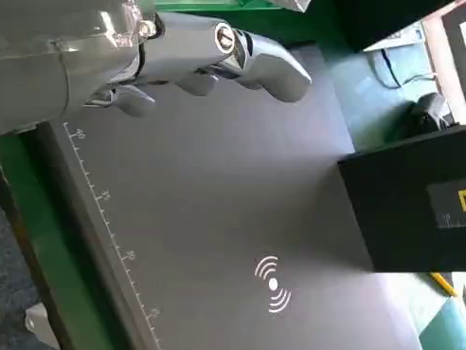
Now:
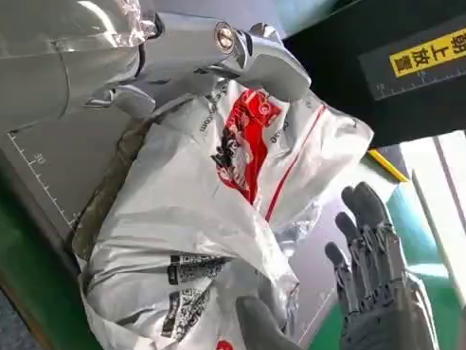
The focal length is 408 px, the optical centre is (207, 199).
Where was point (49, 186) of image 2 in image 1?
[135, 282]
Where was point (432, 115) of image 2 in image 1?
out of view
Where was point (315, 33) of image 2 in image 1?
[386, 157]
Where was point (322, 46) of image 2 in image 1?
[391, 170]
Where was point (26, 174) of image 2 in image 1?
[117, 268]
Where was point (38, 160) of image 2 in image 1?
[129, 257]
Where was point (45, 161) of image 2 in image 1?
[135, 258]
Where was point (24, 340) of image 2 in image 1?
out of view
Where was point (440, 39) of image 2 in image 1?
out of view
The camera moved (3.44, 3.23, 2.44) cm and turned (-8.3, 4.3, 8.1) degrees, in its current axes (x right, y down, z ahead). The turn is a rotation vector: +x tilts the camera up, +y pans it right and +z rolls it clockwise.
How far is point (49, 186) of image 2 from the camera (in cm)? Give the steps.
In image 1: (135, 282)
Lens distortion: small
Corrected for the turn = (135, 282) rotated by (8.3, -4.3, -8.1) degrees = (113, 234)
Shift in x = 113 − 49 = 64 px
Pixels from centre = 113 − 207 = -94 px
Depth = (focal length × move right − pixels from centre × move ahead) ÷ shift = (408 × 3.44 − (-94) × 2.44) ÷ 64 = (1403.52 − (-229.36)) ÷ 64 = 1632.88 ÷ 64 = 25.5 cm
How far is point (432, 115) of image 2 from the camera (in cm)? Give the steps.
In image 1: out of view, so can't triangulate
Depth by eye ≈ 34.8 cm
